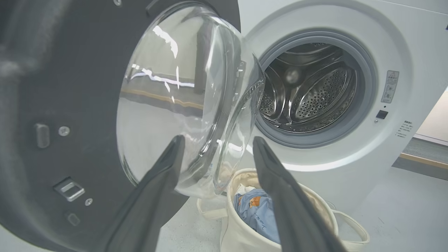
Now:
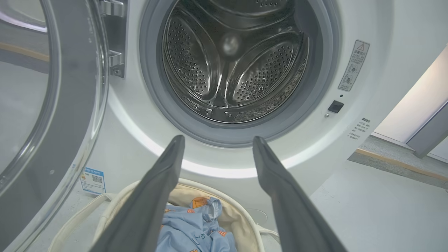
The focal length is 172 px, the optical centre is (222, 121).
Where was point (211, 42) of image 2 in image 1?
[277, 75]
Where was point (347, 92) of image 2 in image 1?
[389, 103]
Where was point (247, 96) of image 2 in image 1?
[308, 114]
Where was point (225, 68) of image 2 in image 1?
[288, 93]
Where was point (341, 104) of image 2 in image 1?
[386, 112]
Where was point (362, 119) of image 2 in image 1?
[405, 121]
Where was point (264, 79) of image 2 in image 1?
[322, 98]
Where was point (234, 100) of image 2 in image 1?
[296, 117]
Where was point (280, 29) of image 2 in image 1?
[334, 59]
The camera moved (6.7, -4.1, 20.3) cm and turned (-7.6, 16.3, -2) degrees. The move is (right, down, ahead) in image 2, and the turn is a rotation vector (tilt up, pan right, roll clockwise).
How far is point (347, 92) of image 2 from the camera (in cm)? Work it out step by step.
Same point in image 1: (389, 103)
Lens distortion: too large to triangulate
Depth ≈ 29.0 cm
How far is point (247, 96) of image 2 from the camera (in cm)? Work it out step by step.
Same point in image 1: (308, 114)
Lens distortion: small
With the camera's turn undone = (308, 114) rotated by (7.6, -16.3, 2) degrees = (254, 94)
Parallax in x = 254 − 247 = 7 px, too small to triangulate
Depth ≈ 61.6 cm
